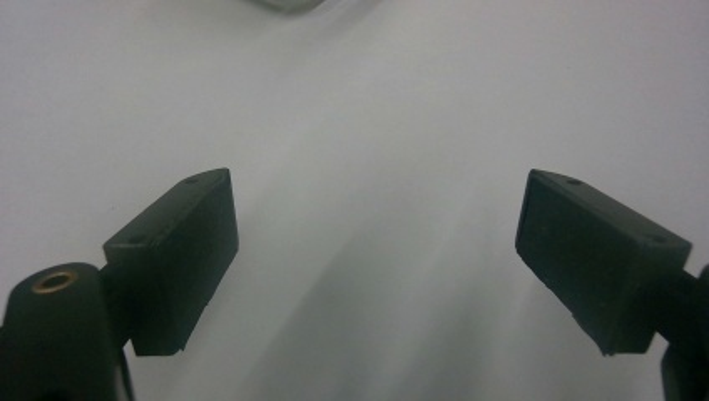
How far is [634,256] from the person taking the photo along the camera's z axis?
66 mm

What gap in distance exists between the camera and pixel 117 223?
0.478 feet

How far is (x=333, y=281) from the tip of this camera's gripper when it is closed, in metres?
0.039

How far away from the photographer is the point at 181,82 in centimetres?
18.7

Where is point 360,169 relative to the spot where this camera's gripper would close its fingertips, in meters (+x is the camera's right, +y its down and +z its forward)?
(-0.002, -0.008, 0.041)

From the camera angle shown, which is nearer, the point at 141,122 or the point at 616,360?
the point at 616,360

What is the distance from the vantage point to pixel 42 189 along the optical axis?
15.9cm

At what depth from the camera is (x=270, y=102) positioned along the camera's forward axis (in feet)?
0.571

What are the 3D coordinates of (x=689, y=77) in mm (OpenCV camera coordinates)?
(148, -54, 159)

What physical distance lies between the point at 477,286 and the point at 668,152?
0.096 m

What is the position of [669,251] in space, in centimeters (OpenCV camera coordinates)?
(5.6, 0.9, 6.4)

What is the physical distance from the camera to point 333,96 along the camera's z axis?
0.172 meters

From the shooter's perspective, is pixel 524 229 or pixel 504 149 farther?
pixel 504 149

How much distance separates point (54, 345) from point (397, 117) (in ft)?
0.456

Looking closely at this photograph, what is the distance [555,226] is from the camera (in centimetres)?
8.5

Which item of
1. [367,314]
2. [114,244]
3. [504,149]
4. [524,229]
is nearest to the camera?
[114,244]

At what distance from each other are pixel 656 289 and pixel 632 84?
0.134m

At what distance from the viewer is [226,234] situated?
96mm

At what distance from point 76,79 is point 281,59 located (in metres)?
0.115

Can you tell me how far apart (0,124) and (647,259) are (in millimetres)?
266

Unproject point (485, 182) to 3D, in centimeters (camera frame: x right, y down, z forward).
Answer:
(5.1, -0.7, 14.1)

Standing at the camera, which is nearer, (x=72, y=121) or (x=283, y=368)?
(x=283, y=368)

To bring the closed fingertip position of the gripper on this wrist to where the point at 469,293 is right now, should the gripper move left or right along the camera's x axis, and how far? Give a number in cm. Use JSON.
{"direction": "right", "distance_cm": 3.3}

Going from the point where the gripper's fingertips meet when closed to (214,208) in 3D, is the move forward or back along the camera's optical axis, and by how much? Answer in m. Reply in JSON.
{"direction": "back", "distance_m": 0.018}

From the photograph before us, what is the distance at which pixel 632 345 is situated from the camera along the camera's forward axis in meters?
0.071

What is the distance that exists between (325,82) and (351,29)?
0.043 meters

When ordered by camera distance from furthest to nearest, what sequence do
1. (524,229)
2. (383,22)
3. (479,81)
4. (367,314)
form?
1. (383,22)
2. (479,81)
3. (367,314)
4. (524,229)
